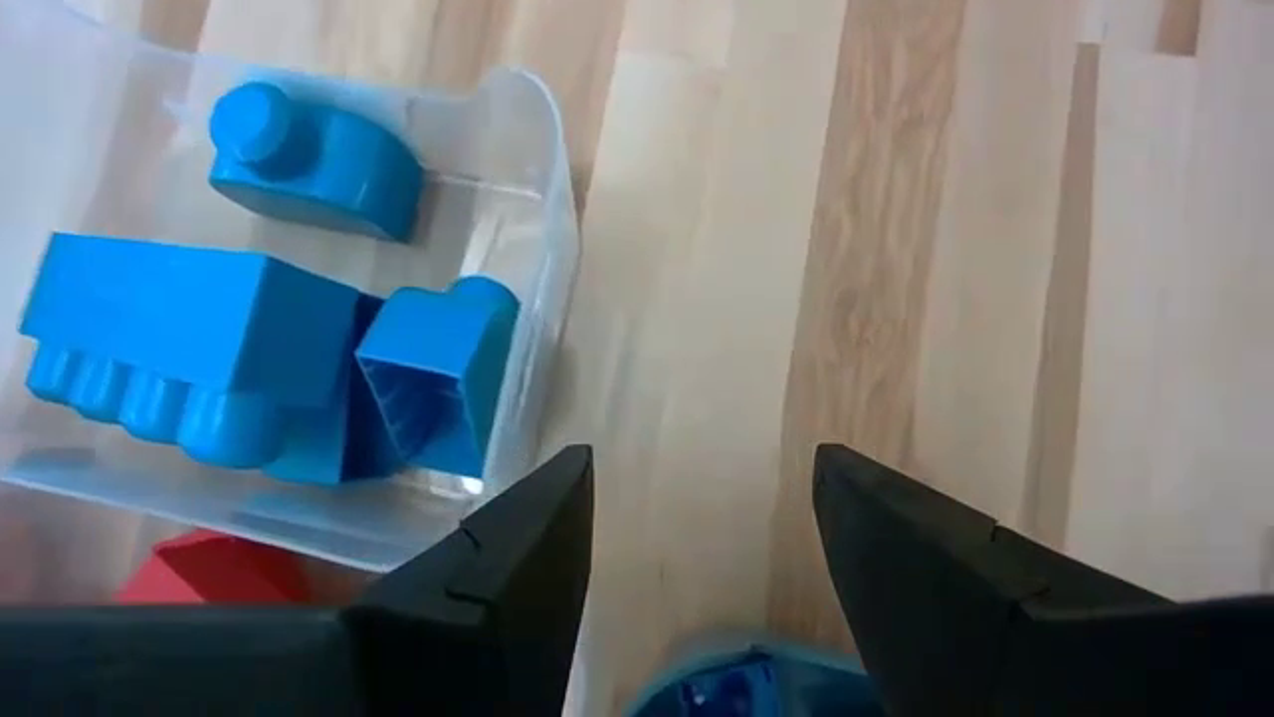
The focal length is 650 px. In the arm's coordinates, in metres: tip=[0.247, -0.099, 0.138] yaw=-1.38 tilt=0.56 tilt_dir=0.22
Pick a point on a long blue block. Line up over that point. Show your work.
Long blue block: at (196, 337)
Going straight down, the gripper lands at: (679, 490)
Offset right in the picture: about -0.134 m
Offset up in the picture: about 0.040 m
Picture right, in the arm's axes = (cos(yaw), sin(yaw)) = (cos(-1.38), sin(-1.38)) = (0.190, -0.982)
Picture up, in the arm's axes = (-sin(yaw), cos(yaw)) = (0.982, 0.190)
Move = offset right * picture right + offset up * picture up = -0.134 * (0.190, -0.982) + 0.040 * (0.982, 0.190) = (0.014, 0.139) m
New position = tip + move = (0.247, -0.099) + (0.014, 0.139) = (0.261, 0.040) m
Distance to move = sqrt(0.014^2 + 0.139^2) = 0.140 m
Lined up before moving (within 0.02 m)? 0.140 >= 0.02, so no
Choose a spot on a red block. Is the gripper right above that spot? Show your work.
Red block: at (213, 568)
Going straight down, the gripper lands at: (679, 490)
Offset right in the picture: about -0.144 m
Offset up in the picture: about -0.024 m
Picture right, in the arm's axes = (cos(yaw), sin(yaw)) = (cos(-1.38), sin(-1.38)) = (0.190, -0.982)
Picture up, in the arm's axes = (-sin(yaw), cos(yaw)) = (0.982, 0.190)
Move = offset right * picture right + offset up * picture up = -0.144 * (0.190, -0.982) + (-0.024) * (0.982, 0.190) = (-0.051, 0.137) m
New position = tip + move = (0.247, -0.099) + (-0.051, 0.137) = (0.196, 0.038) m
Distance to move = sqrt((-0.051)^2 + 0.137^2) = 0.146 m
Lined up (within 0.02 m)? 0.146 >= 0.02, so no
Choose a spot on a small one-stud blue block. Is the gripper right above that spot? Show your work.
Small one-stud blue block: at (311, 166)
Going straight down, the gripper lands at: (679, 490)
Offset right in the picture: about -0.121 m
Offset up in the picture: about 0.105 m
Picture right, in the arm's axes = (cos(yaw), sin(yaw)) = (cos(-1.38), sin(-1.38)) = (0.190, -0.982)
Picture up, in the arm's axes = (-sin(yaw), cos(yaw)) = (0.982, 0.190)
Move = offset right * picture right + offset up * picture up = -0.121 * (0.190, -0.982) + 0.105 * (0.982, 0.190) = (0.080, 0.139) m
New position = tip + move = (0.247, -0.099) + (0.080, 0.139) = (0.327, 0.040) m
Distance to move = sqrt(0.080^2 + 0.139^2) = 0.160 m
Lined up (within 0.02 m)? 0.160 >= 0.02, so no
